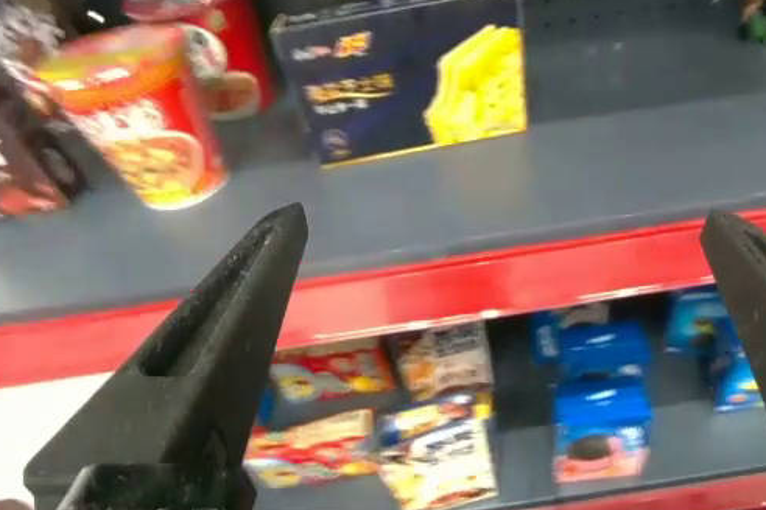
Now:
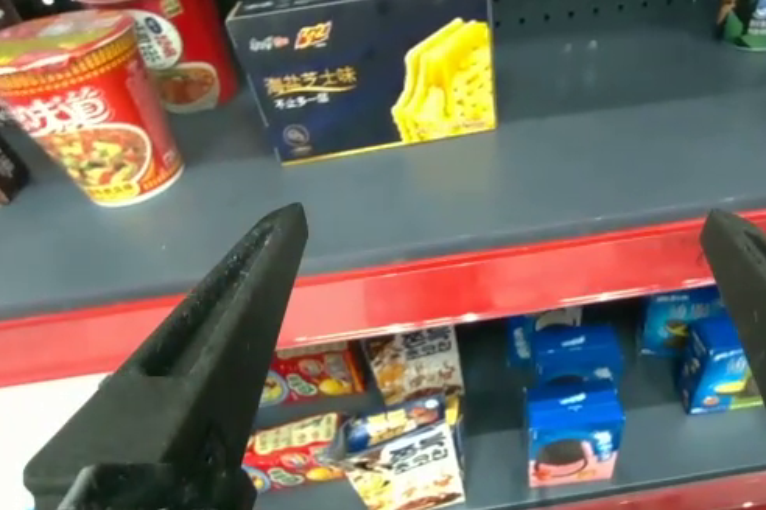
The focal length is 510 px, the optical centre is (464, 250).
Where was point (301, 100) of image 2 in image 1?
[341, 106]
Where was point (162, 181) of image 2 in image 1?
[212, 184]
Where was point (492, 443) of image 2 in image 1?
[524, 439]
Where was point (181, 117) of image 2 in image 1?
[223, 124]
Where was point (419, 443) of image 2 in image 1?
[451, 438]
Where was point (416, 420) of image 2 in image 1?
[447, 415]
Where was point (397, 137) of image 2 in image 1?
[431, 140]
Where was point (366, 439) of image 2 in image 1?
[398, 433]
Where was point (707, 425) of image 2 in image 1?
[735, 422]
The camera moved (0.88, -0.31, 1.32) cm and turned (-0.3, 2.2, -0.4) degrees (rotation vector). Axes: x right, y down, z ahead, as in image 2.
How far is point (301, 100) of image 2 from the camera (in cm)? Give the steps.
Same point in image 1: (341, 106)
Lens distortion: small
Corrected for the turn = (341, 106) rotated by (0.3, -2.2, 0.4) degrees = (321, 101)
Parallax in x = 321 - 301 = 20 px
Pixels from centre = 321 - 464 = -143 px
Depth = (focal length × move right - pixels from centre × move ahead) / parallax = (510 × 0.88 - (-143) × 1.32) / 20 = (448.8 - (-188.76)) / 20 = 637.56 / 20 = 31.9 cm
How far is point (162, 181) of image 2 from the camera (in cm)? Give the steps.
Same point in image 1: (212, 184)
Lens distortion: small
Corrected for the turn = (212, 184) rotated by (0.3, -2.2, 0.4) degrees = (187, 178)
Parallax in x = 187 - 162 = 25 px
Pixels from centre = 187 - 464 = -277 px
Depth = (focal length × move right - pixels from centre × move ahead) / parallax = (510 × 0.88 - (-277) × 1.32) / 25 = (448.8 - (-365.64)) / 25 = 814.44 / 25 = 32.6 cm
